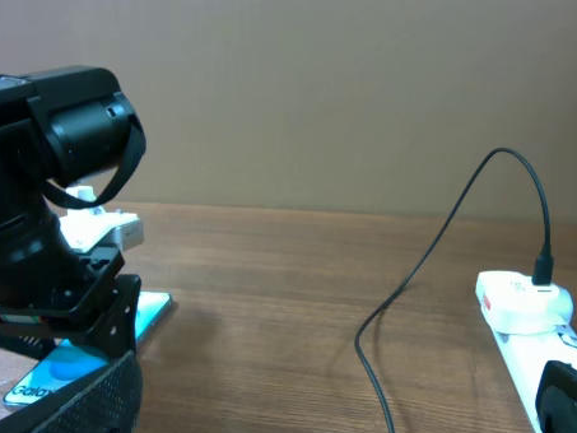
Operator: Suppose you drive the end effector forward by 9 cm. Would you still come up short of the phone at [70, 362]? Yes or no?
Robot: Yes.
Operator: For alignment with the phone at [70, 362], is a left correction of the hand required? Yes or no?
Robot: Yes.
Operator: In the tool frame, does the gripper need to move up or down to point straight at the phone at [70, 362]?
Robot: Down.
